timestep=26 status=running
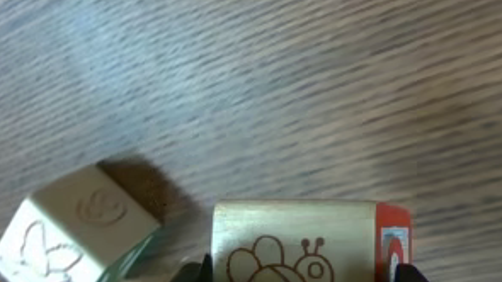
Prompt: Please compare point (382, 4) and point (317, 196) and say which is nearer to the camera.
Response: point (382, 4)

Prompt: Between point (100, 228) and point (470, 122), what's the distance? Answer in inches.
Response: 4.1 inches

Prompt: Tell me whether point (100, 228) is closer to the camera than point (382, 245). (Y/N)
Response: N

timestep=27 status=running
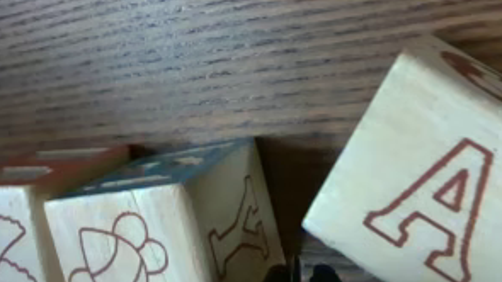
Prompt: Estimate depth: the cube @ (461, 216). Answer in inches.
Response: 2.7 inches

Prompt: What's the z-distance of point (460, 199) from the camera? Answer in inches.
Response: 2.7 inches

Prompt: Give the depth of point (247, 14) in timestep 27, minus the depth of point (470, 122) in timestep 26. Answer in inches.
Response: -1.0 inches

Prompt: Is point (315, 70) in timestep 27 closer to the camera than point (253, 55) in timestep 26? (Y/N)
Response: Y

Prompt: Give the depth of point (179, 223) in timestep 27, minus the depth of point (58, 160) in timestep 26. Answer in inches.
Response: -4.0 inches

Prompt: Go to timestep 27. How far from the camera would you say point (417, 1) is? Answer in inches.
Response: 3.7 inches

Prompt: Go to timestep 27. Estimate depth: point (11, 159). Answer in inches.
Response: 5.7 inches

